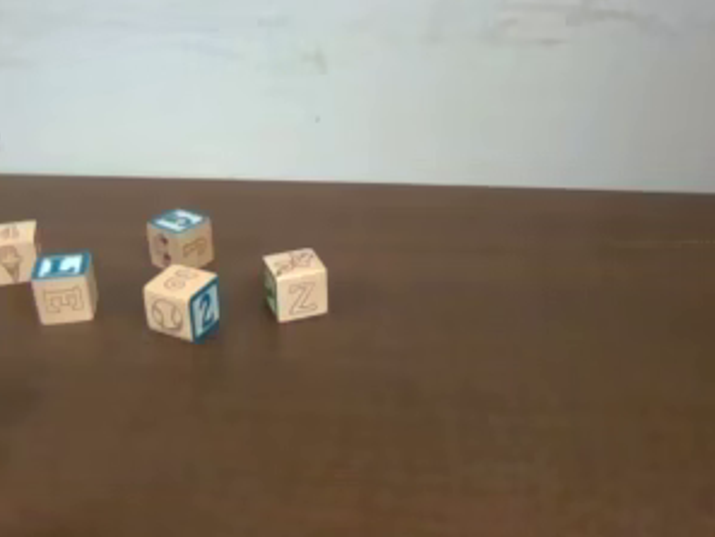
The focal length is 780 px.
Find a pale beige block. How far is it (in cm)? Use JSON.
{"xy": [294, 268], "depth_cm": 44.8}
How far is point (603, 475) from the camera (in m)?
0.343
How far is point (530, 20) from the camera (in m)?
0.553
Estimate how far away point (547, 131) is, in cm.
59.3
